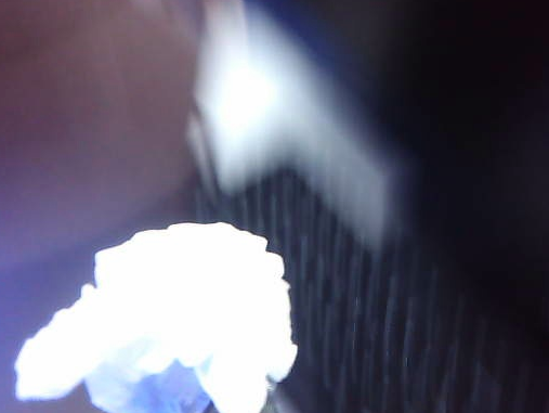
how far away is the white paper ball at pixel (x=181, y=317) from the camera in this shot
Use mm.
~111 mm.
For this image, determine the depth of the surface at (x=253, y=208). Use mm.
~417 mm.
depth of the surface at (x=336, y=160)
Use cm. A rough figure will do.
~45 cm.
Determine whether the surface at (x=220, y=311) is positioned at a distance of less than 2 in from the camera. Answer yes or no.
No.
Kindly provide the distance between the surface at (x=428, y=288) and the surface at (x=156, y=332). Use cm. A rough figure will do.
~32 cm.
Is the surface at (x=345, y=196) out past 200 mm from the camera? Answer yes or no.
Yes.
